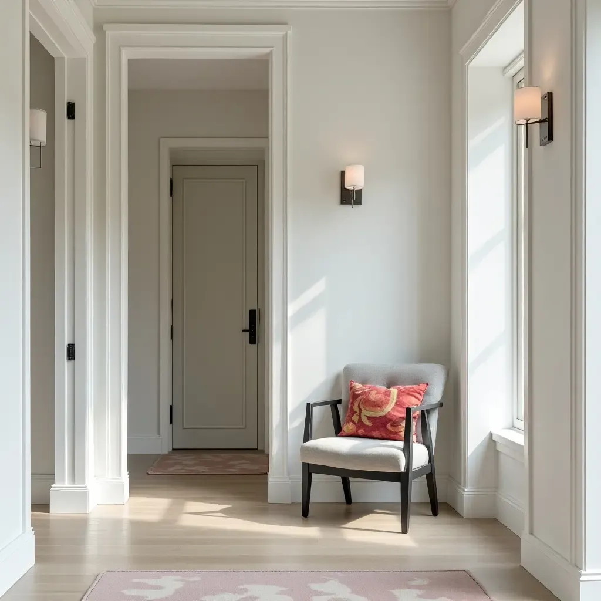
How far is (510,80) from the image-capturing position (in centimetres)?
375

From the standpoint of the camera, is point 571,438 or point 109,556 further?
point 109,556

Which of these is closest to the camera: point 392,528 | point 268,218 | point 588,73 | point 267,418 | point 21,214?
point 588,73

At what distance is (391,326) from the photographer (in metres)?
4.06

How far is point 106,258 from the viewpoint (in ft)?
13.0

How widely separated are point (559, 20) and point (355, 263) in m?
1.81

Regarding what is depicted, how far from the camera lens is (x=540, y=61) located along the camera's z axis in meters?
2.78

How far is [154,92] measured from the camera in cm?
542

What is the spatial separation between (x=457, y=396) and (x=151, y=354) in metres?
2.57

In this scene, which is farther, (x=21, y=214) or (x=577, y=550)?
(x=21, y=214)

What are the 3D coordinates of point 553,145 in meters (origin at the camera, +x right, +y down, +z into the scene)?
(0.98, -0.60, 2.66)

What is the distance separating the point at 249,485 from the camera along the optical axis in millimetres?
4422

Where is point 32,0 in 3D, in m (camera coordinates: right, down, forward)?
(-1.20, -1.35, 3.09)

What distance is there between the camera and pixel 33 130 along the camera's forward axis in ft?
10.9

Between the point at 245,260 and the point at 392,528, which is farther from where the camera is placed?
the point at 245,260

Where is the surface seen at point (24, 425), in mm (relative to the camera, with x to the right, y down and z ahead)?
(-1164, 527, 2910)

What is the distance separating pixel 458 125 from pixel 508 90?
32cm

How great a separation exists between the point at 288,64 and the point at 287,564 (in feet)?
8.87

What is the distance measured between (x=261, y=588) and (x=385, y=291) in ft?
6.33

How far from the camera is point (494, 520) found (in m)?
3.68

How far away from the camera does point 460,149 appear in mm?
3873

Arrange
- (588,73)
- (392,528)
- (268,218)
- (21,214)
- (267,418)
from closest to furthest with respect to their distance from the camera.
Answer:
(588,73)
(21,214)
(392,528)
(268,218)
(267,418)

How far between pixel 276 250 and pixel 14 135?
1.61 metres
